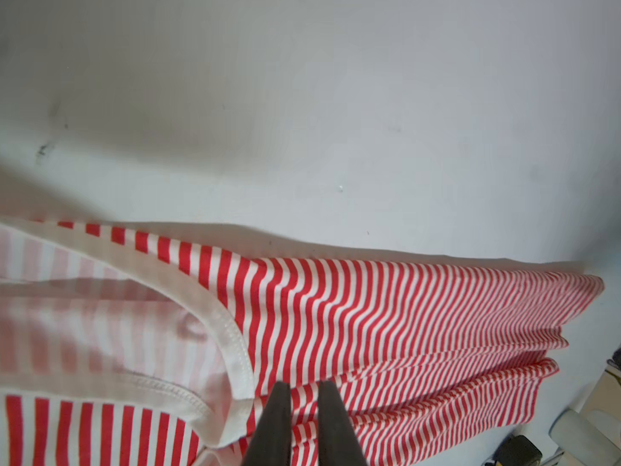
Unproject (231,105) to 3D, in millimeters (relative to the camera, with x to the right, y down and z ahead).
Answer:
(-35, -53, 126)

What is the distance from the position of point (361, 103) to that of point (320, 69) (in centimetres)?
2.8

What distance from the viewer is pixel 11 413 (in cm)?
12.9

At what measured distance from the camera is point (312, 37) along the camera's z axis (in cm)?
13.1

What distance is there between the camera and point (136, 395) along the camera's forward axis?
0.149 meters

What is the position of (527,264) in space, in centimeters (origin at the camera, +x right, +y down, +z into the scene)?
(21.3, 2.9, 28.4)

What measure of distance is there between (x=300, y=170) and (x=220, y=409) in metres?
0.142

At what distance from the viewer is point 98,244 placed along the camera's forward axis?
11.8 cm

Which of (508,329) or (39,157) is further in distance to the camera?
(508,329)

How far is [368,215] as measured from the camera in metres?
0.179

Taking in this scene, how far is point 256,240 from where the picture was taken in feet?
0.502

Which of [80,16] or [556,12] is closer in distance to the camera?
[80,16]

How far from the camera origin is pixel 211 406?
0.171 metres

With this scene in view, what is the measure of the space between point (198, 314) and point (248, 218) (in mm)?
51

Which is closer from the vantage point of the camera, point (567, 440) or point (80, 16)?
point (80, 16)

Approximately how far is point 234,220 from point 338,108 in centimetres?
7.6

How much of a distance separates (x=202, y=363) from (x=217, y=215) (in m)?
0.081

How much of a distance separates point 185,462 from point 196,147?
18.8 cm

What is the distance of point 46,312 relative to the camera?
0.120 meters

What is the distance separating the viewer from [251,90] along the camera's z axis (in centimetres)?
12.8

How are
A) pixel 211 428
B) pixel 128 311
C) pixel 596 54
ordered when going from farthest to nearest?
pixel 596 54, pixel 211 428, pixel 128 311

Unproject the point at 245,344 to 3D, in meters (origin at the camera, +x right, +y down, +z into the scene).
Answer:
(-0.036, 0.057, 0.157)

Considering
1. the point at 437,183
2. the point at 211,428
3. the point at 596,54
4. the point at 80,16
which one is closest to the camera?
the point at 80,16
